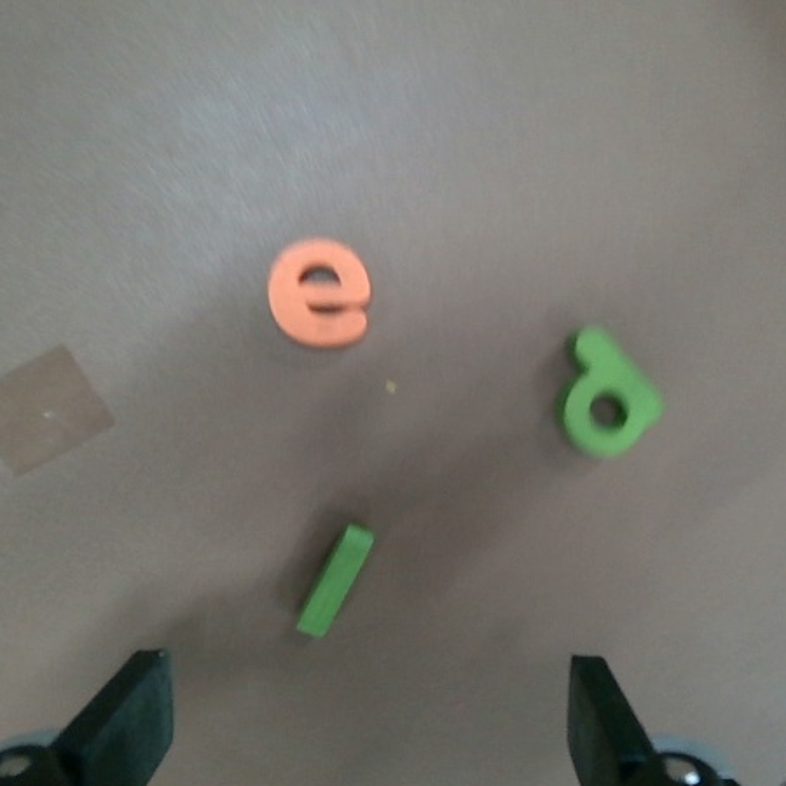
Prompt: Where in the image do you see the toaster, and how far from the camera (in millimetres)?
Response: This image doesn't seem to have a toaster in it.

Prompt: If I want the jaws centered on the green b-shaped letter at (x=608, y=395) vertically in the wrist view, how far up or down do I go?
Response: 64 mm up.

